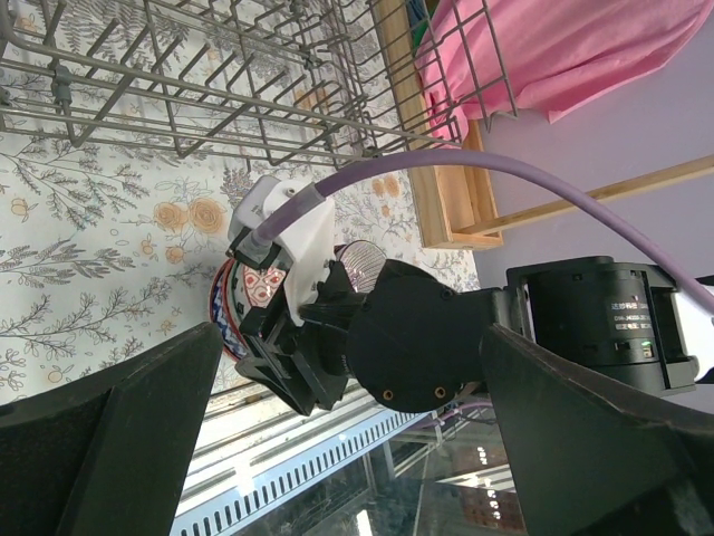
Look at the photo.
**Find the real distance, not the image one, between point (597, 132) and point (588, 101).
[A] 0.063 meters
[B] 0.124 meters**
[A]

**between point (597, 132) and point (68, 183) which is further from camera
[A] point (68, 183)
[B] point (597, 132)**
[B]

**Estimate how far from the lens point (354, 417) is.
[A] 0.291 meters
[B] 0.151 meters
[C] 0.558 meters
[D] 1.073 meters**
[C]

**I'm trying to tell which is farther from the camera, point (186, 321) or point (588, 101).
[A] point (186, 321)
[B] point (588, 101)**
[B]

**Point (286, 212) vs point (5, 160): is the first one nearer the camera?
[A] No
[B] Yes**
[B]

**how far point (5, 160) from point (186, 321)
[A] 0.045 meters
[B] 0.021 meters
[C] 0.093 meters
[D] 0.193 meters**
[D]

